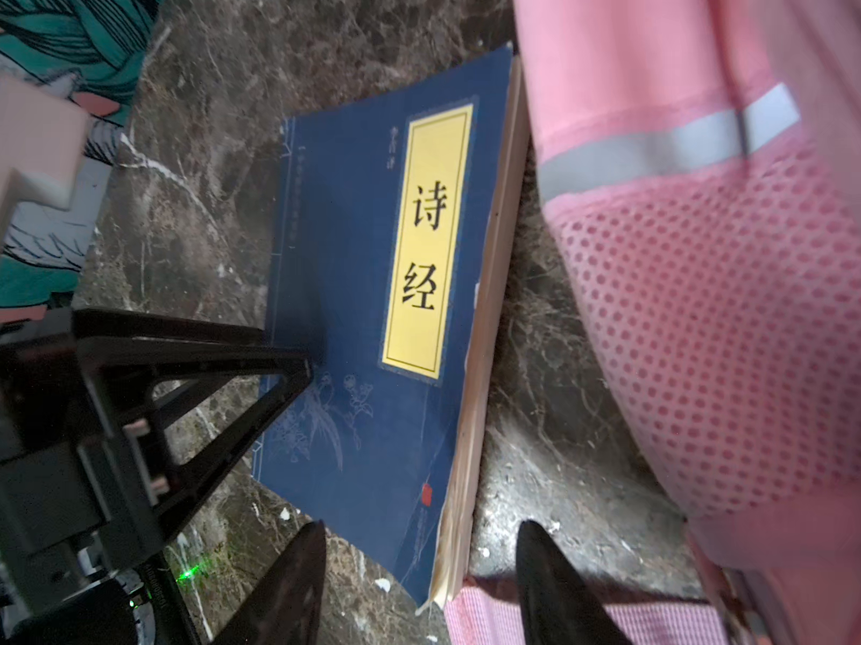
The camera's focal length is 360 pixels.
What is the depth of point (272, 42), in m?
0.210
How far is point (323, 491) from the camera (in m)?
0.176
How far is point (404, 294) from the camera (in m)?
0.147
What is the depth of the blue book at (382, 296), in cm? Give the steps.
Real size ≈ 18.5 cm
Edges: (347, 539), (413, 86)
Size in the image = √((413 − 347)² + (539 − 86)²) = 458 px
Distance = focal length × real size ÷ size in the image = 360 × 18.5 ÷ 458 = 14.5 cm
